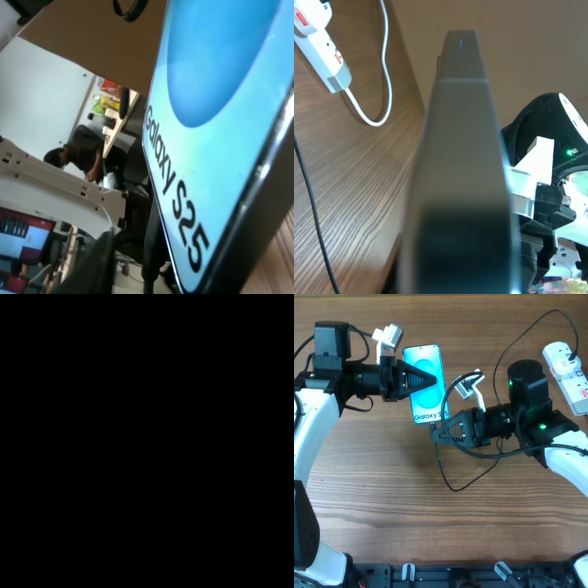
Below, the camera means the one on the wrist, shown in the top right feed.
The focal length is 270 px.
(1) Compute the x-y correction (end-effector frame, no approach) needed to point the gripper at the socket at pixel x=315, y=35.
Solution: 22.0 cm to the left, 5.0 cm up
